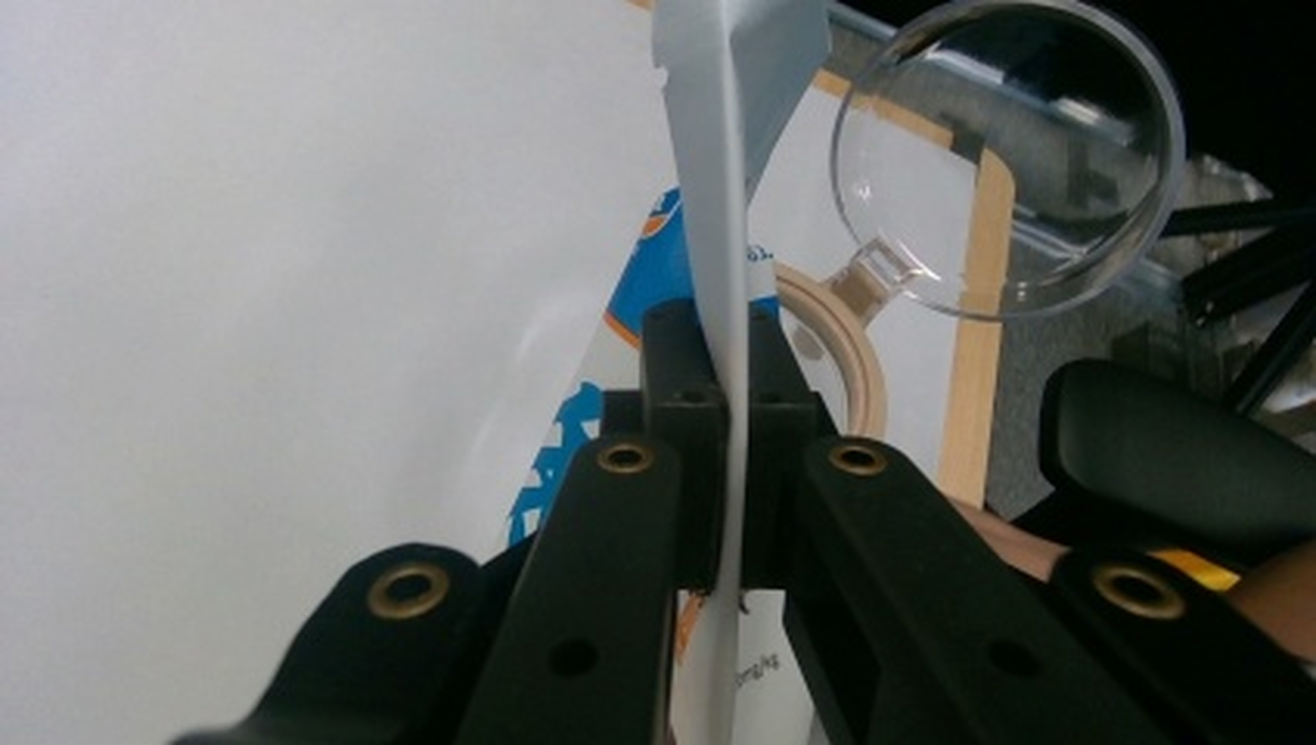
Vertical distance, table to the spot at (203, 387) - 0.0 inches.
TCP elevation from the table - 6.4 inches.
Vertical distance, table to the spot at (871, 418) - 3.7 inches.
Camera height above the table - 10.1 inches.
